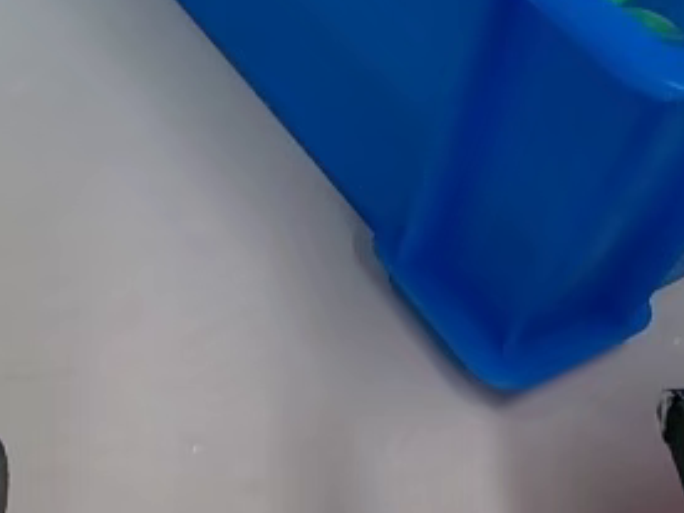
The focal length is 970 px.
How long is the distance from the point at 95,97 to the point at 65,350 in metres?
0.083

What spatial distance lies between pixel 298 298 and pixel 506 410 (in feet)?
0.173

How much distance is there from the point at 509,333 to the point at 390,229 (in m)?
0.042

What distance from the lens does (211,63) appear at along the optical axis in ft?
0.903

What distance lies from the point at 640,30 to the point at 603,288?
64 mm

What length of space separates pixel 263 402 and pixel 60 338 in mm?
46

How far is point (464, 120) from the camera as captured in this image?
0.184m

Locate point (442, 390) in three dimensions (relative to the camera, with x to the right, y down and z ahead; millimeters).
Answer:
(22, 30, 214)

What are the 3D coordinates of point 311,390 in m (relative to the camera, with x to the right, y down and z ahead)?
(-0.007, 0.029, 0.208)

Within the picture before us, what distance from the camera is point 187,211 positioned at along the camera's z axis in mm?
236

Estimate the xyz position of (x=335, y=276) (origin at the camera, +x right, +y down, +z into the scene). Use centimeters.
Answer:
(-0.2, 0.5, 23.0)

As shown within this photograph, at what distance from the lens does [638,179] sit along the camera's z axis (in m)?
0.170

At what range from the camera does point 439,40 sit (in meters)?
0.187

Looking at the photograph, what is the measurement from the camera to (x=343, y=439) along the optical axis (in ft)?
0.660

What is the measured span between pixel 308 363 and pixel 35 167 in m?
0.084

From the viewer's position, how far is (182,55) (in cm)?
27.5

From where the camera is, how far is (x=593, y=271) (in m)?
0.195

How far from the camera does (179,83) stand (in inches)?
10.54
